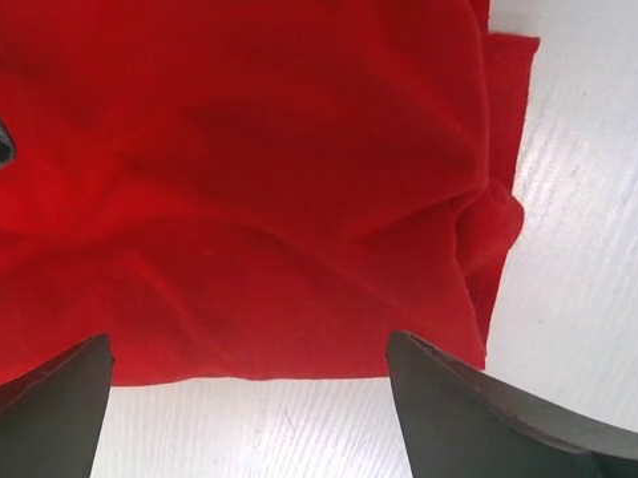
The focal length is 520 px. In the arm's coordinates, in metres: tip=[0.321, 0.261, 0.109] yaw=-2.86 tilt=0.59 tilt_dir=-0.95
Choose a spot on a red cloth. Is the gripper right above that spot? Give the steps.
Red cloth: pixel (258, 182)
Spot straight below the gripper: (282, 280)
Offset right in the picture ≈ -0.010 m
Offset up in the picture ≈ 0.037 m
Picture right, in the arm's axes = (cos(yaw), sin(yaw)) = (cos(-2.86), sin(-2.86)) = (-0.961, -0.278)
Picture up, in the arm's axes = (-sin(yaw), cos(yaw)) = (0.278, -0.961)
Move = offset right * picture right + offset up * picture up = -0.010 * (-0.961, -0.278) + 0.037 * (0.278, -0.961) = (0.020, -0.033) m
New position = tip + move = (0.321, 0.261) + (0.020, -0.033) = (0.341, 0.228) m
Length of the move = sqrt(0.020^2 + (-0.033)^2) = 0.039 m
Lined up (within 0.02 m)? 0.039 >= 0.02, so no
